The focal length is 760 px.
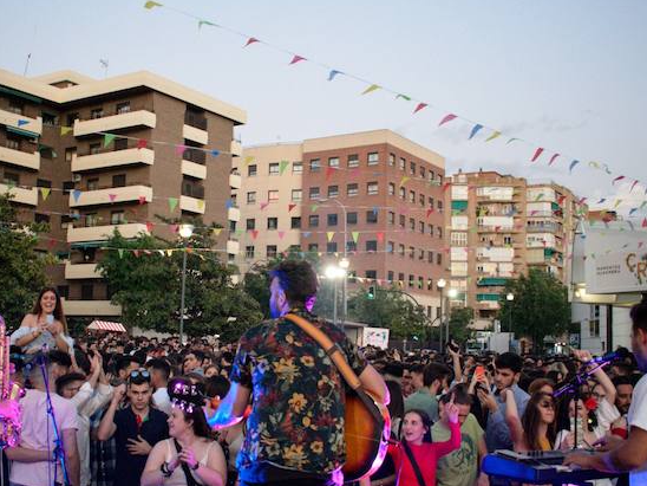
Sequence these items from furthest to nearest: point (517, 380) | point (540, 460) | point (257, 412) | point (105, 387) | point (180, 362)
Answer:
point (180, 362), point (517, 380), point (105, 387), point (540, 460), point (257, 412)

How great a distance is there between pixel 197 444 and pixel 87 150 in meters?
52.8

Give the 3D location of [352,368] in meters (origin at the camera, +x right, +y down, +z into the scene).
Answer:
(0.14, 0.64, 3.85)

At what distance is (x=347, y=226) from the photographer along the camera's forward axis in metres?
69.9

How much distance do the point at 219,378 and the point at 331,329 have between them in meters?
3.58

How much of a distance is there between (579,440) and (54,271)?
5206cm

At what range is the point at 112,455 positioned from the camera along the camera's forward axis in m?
7.08

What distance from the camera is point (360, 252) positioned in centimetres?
6937

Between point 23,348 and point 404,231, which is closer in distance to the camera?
point 23,348

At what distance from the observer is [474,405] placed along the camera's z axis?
1017 cm

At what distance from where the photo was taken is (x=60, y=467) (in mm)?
6313

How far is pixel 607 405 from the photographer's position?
7954mm

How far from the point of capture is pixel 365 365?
3919 mm

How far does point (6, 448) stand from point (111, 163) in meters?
48.7

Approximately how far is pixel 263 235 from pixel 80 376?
66.1m

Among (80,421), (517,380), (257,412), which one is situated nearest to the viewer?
(257,412)

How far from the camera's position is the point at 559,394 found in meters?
5.25

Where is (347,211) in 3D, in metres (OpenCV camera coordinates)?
(2.18, -2.91, 70.10)

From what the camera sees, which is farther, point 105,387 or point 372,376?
point 105,387

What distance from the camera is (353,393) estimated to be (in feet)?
12.8

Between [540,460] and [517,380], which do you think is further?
[517,380]

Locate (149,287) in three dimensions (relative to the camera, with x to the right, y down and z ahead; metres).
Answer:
(-9.43, 2.43, 40.63)

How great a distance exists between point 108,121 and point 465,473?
50.1m
